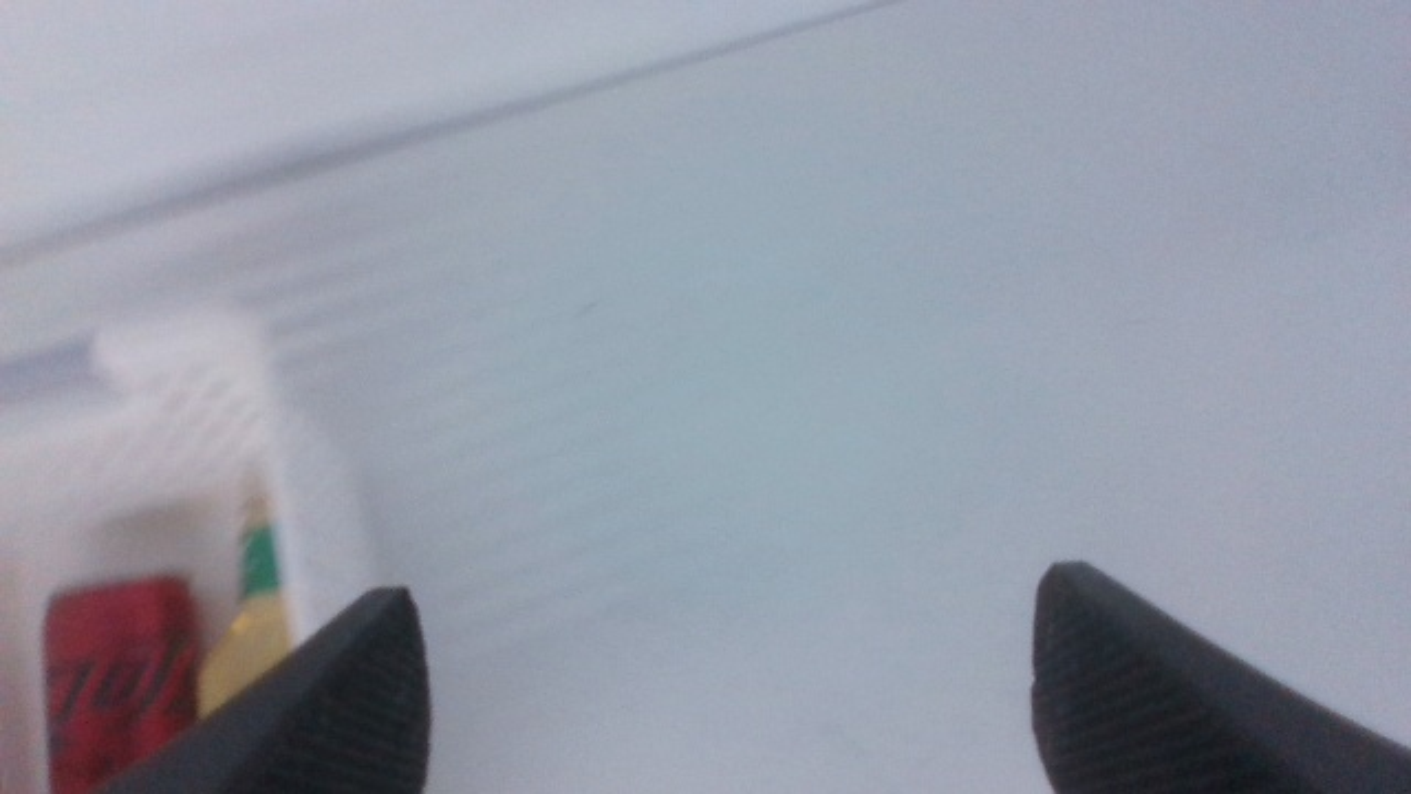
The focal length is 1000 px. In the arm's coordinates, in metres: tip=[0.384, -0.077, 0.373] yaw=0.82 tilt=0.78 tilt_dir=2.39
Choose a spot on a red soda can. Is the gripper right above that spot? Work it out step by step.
Red soda can: at (120, 627)
Where the gripper would land: (741, 769)
Gap right in the image ≈ -0.248 m
Gap up in the image ≈ 0.062 m
Image right, in the arm's axes = (cos(yaw), sin(yaw)) = (cos(0.82), sin(0.82)) = (0.682, 0.731)
Image up, in the arm's axes = (-sin(yaw), cos(yaw)) = (-0.731, 0.682)
Move = gap right × image right + gap up × image up = -0.248 × (0.682, 0.731) + 0.062 × (-0.731, 0.682) = (-0.214, -0.139) m
Target = tip + move = (0.384, -0.077) + (-0.214, -0.139) = (0.170, -0.216) m
Length of the move = √((-0.214)² + (-0.139)²) = 0.255 m
Lined up (within 0.02 m)? 0.255 ≥ 0.02, so no
